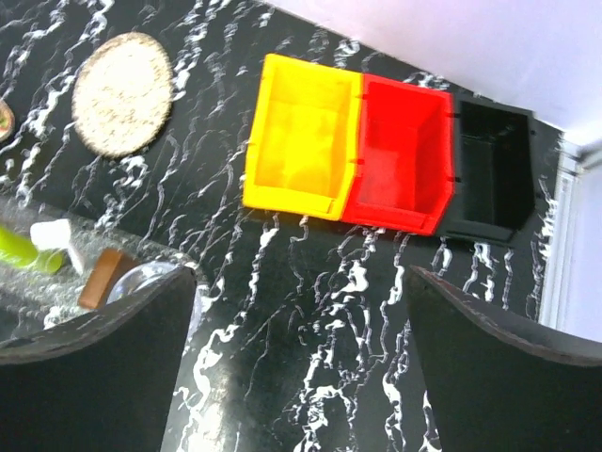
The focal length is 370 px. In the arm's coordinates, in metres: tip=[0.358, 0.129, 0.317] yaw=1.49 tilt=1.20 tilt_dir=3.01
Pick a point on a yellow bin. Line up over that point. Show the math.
Yellow bin: pixel (302, 154)
Spot straight below the gripper: (267, 327)
Offset right in the picture ≈ 0.040 m
Offset up in the picture ≈ 0.227 m
Picture right, in the arm's axes = (cos(yaw), sin(yaw)) = (cos(1.49), sin(1.49)) = (0.081, 0.997)
Picture up, in the arm's axes = (-sin(yaw), cos(yaw)) = (-0.997, 0.081)
Move = offset right × picture right + offset up × picture up = 0.040 × (0.081, 0.997) + 0.227 × (-0.997, 0.081) = (-0.223, 0.058) m
Target = tip + move = (0.358, 0.129) + (-0.223, 0.058) = (0.135, 0.187) m
Distance to move = √((-0.223)² + 0.058²) = 0.230 m
Lined up before the move (within 0.02 m)? 0.230 ≥ 0.02, so no
